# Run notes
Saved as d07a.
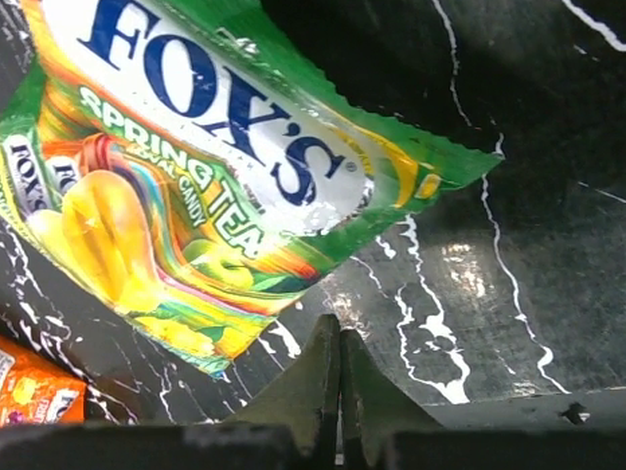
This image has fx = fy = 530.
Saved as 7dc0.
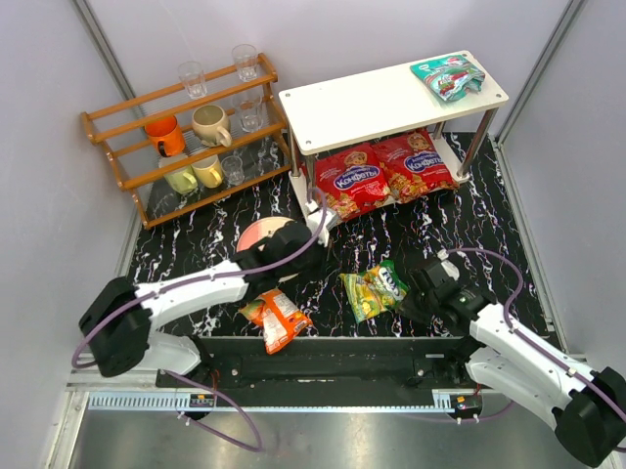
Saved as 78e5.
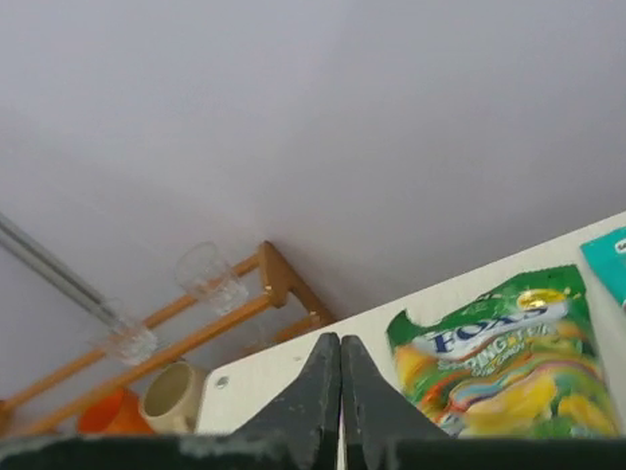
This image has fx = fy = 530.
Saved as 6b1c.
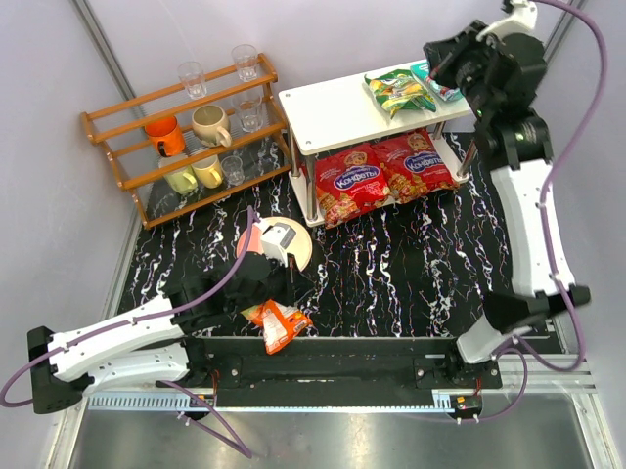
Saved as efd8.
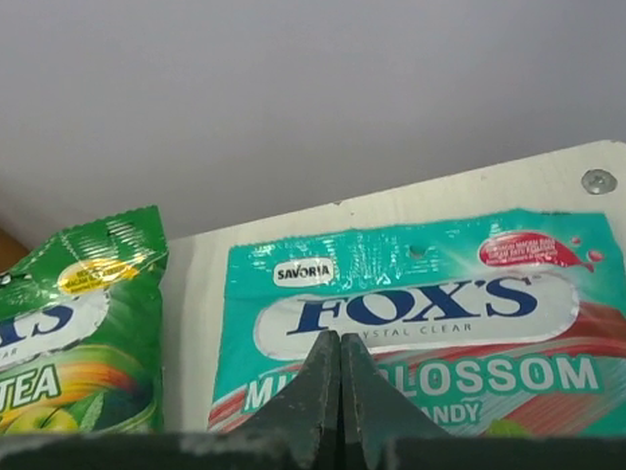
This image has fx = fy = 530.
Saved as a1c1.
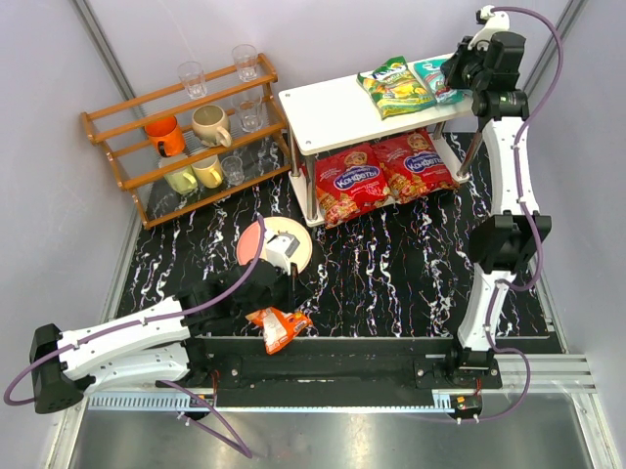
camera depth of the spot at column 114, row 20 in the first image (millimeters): 137
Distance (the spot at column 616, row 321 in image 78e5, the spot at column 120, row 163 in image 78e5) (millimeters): 554
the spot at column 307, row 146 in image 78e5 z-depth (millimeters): 544
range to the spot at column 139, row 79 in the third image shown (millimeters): 549
